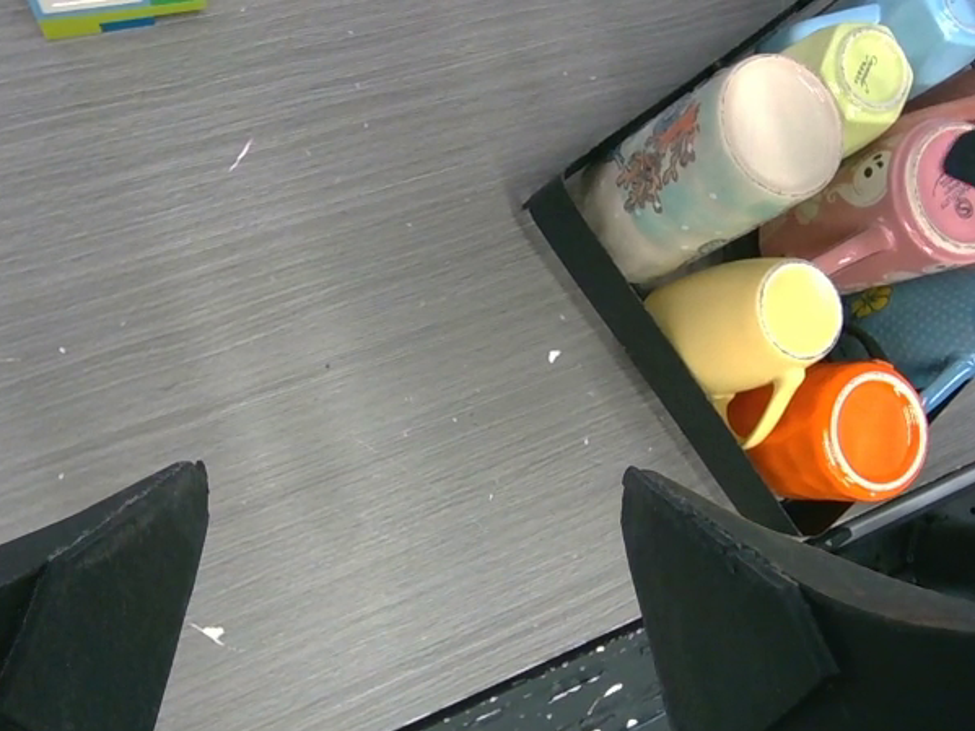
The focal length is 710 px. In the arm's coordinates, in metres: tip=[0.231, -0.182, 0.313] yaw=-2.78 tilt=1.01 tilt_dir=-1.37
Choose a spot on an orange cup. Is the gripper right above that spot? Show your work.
Orange cup: at (843, 448)
Where the gripper would land: (297, 476)
Offset right in the image: about 0.300 m
Offset up in the image: about 0.016 m
Image right, in the arm's axes = (cos(yaw), sin(yaw)) = (cos(-2.78), sin(-2.78)) = (-0.935, -0.354)
Image up, in the arm's axes = (-sin(yaw), cos(yaw)) = (0.354, -0.935)
Move = offset right * image right + offset up * image up = 0.300 * (-0.935, -0.354) + 0.016 * (0.354, -0.935) = (-0.275, -0.121) m
Target = tip + move = (0.231, -0.182) + (-0.275, -0.121) = (-0.044, -0.303) m
Length of the move = sqrt((-0.275)^2 + (-0.121)^2) = 0.300 m
Lined up (within 0.02 m)? 0.300 >= 0.02, so no
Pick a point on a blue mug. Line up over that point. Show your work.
Blue mug: at (954, 324)
Where the gripper would land: (297, 476)
Offset right in the image: about 0.379 m
Offset up in the image: about 0.091 m
Image right, in the arm's axes = (cos(yaw), sin(yaw)) = (cos(-2.78), sin(-2.78)) = (-0.935, -0.354)
Image up, in the arm's axes = (-sin(yaw), cos(yaw)) = (0.354, -0.935)
Move = offset right * image right + offset up * image up = 0.379 * (-0.935, -0.354) + 0.091 * (0.354, -0.935) = (-0.322, -0.219) m
Target = tip + move = (0.231, -0.182) + (-0.322, -0.219) = (-0.091, -0.401) m
Length of the move = sqrt((-0.322)^2 + (-0.219)^2) = 0.389 m
Lined up to begin with (within 0.02 m)? 0.389 >= 0.02, so no
